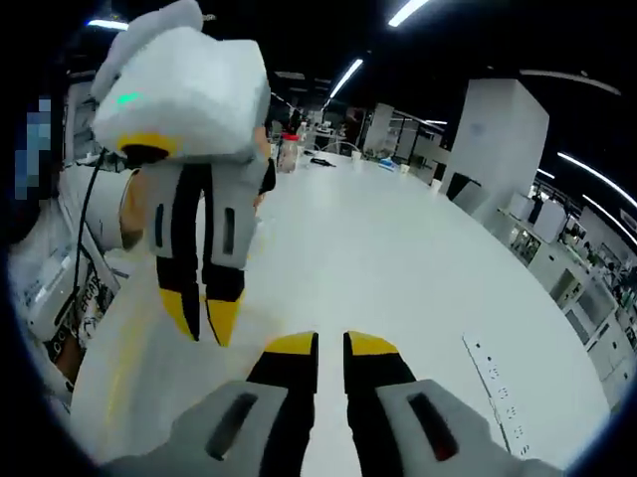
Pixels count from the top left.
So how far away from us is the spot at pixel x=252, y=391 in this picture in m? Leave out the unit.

0.053

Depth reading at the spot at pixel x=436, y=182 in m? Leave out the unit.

1.191

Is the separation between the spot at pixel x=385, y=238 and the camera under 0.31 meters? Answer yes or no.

no

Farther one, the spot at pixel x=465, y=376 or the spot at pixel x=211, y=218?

spot at pixel x=465, y=376

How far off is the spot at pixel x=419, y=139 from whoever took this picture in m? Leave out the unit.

4.722

